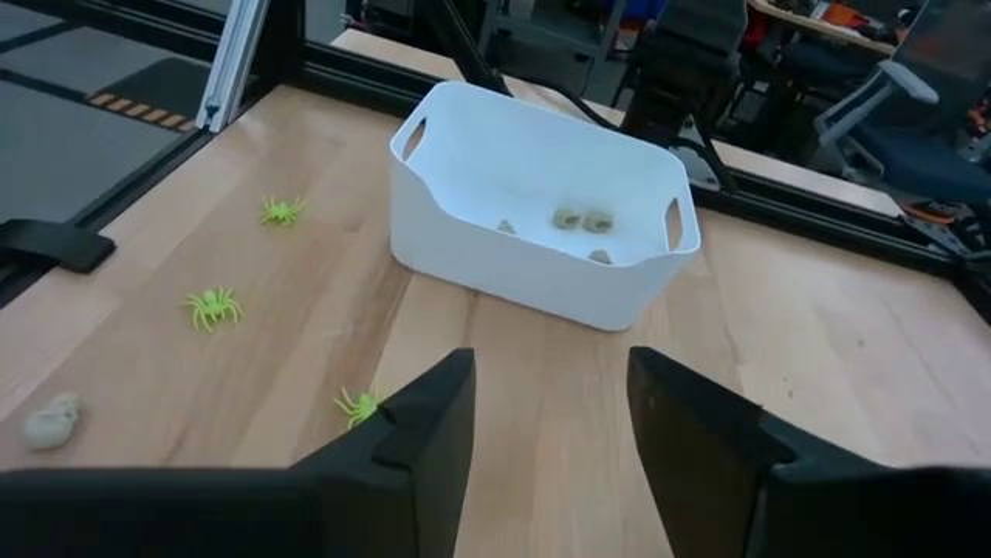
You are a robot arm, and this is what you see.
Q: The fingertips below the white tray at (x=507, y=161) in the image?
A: Yes
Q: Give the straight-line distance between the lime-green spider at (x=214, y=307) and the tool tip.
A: 240 millimetres
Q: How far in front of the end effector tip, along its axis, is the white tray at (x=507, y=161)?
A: 321 millimetres
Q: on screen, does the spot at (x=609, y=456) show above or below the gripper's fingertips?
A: Below
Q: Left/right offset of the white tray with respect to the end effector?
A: Left 7 millimetres
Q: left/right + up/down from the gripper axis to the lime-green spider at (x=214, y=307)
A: Left 170 millimetres and down 56 millimetres
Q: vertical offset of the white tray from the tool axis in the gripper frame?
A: Up 1 millimetre
